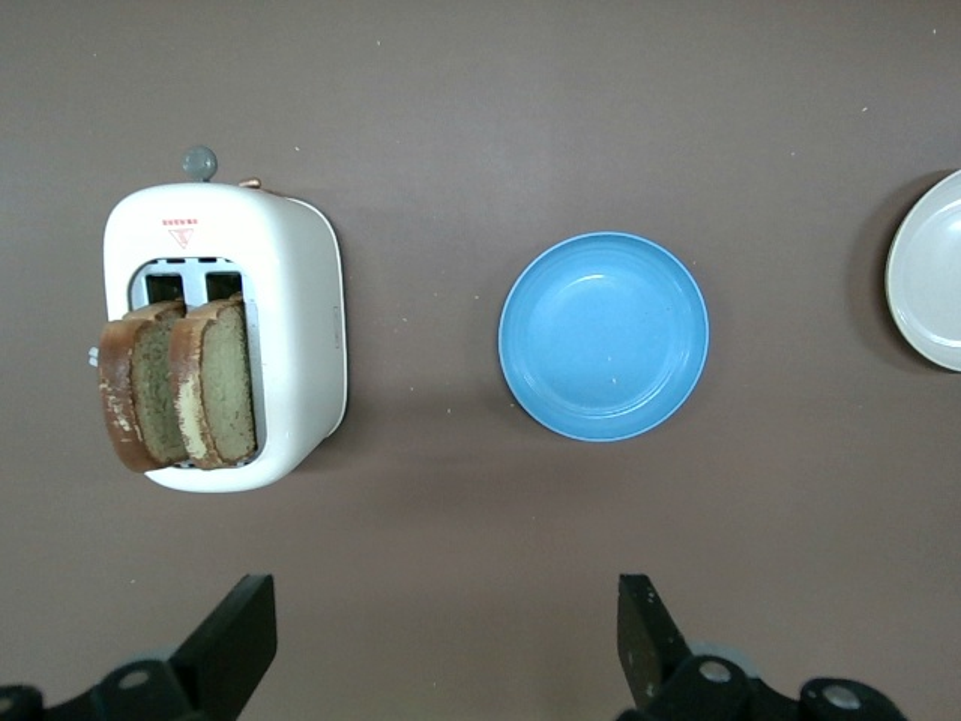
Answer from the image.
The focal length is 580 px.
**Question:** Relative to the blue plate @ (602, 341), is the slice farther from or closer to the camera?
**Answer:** closer

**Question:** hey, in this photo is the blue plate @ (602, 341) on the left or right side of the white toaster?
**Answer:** right

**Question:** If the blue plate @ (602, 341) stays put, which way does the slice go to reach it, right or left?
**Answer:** right

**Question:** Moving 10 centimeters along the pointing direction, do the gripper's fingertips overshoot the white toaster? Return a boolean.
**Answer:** false

